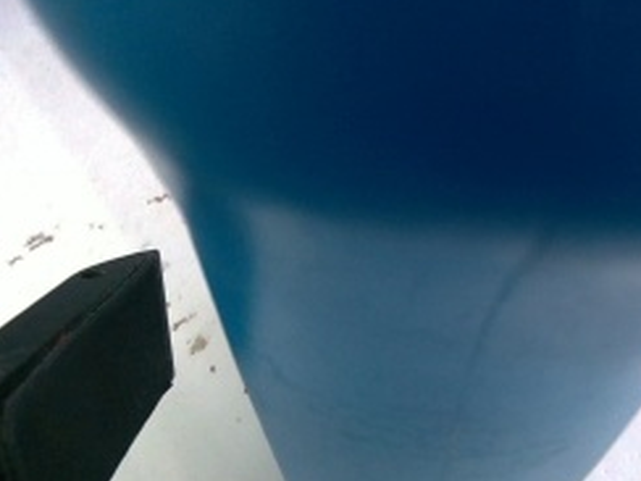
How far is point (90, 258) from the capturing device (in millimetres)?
206

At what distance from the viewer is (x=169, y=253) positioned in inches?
8.07

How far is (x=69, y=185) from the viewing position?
0.227 meters

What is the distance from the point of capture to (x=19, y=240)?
0.214m

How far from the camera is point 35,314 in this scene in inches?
3.06

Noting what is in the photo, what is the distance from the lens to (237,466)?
16.2 centimetres

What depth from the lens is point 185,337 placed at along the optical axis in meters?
0.186

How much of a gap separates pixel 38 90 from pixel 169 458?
0.176 meters

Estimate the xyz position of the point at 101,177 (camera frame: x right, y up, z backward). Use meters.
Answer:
(-0.082, 0.024, -0.228)

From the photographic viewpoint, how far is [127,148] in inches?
9.29

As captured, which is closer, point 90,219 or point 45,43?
point 90,219

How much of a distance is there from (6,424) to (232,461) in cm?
11.0

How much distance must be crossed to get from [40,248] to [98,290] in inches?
5.67

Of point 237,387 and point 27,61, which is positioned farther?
point 27,61

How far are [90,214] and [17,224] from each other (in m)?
0.025

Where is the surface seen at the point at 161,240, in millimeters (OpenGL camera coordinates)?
(-55, 0, -209)

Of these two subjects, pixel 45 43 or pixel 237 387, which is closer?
pixel 237 387

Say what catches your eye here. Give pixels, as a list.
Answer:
- bottle (484,187)
